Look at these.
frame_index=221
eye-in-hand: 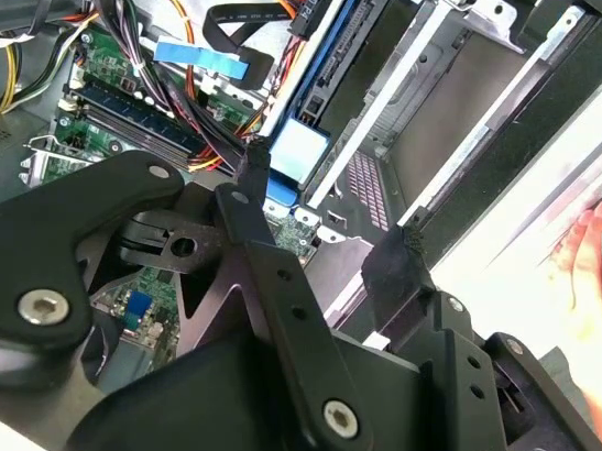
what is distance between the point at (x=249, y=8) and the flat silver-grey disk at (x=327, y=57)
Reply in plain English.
Between the point at (x=249, y=8) and the flat silver-grey disk at (x=327, y=57), the distance is 5.0 cm.
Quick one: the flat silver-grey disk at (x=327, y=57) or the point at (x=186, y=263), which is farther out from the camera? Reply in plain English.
When the point at (x=186, y=263) and the flat silver-grey disk at (x=327, y=57) are compared by camera distance, the farther is the flat silver-grey disk at (x=327, y=57).
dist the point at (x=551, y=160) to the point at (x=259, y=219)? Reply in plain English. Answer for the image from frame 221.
Going straight from the point at (x=551, y=160) to the point at (x=259, y=219) covers 34.2 cm.
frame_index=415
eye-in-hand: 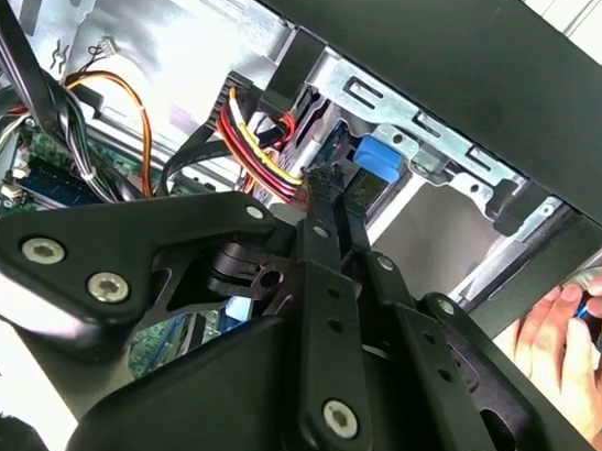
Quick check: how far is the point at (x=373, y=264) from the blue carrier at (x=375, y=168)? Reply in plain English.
Between the point at (x=373, y=264) and the blue carrier at (x=375, y=168), the distance is 4.5 cm.
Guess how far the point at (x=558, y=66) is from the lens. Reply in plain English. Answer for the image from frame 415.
The point at (x=558, y=66) is at a depth of 12.6 cm.
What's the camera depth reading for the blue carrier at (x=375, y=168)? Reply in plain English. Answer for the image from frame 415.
From the lens, the blue carrier at (x=375, y=168) is about 15.4 cm away.
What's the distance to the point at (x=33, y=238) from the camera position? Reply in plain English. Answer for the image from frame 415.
The camera depth at the point at (x=33, y=238) is 7.1 cm.
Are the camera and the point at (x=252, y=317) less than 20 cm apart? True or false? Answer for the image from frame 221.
True.
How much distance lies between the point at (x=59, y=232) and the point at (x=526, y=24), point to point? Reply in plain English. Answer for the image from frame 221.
The real-world distance between the point at (x=59, y=232) and the point at (x=526, y=24) is approximately 17.4 cm.
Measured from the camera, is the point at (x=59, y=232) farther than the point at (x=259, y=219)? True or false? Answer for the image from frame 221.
False.
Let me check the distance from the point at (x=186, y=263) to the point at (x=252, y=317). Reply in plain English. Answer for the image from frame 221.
Measured in 3D, the distance from the point at (x=186, y=263) to the point at (x=252, y=317) is 3.0 cm.
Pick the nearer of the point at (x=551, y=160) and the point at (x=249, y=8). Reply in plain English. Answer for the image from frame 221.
Of the point at (x=551, y=160) and the point at (x=249, y=8), nearest the camera position is the point at (x=249, y=8).
